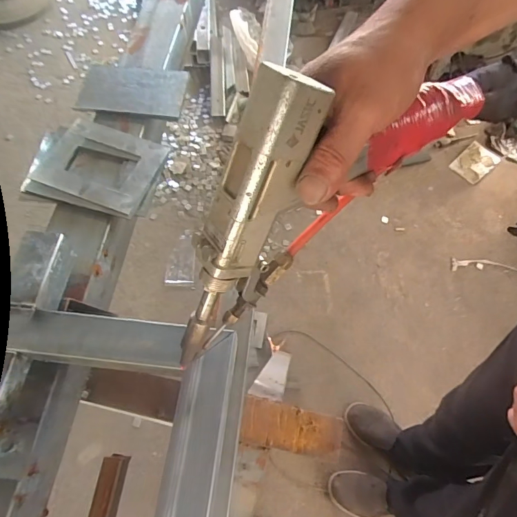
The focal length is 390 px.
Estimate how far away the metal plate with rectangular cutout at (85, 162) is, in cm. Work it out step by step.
Endpoints: (39, 148), (154, 186)
Actual size ≈ 16.4 cm
Size in the image = √((154 - 39)² + (186 - 148)²) = 121 px
Distance from the camera = focal length × actual size / size in the image = 390 × 16.4 / 121 = 52.9 cm
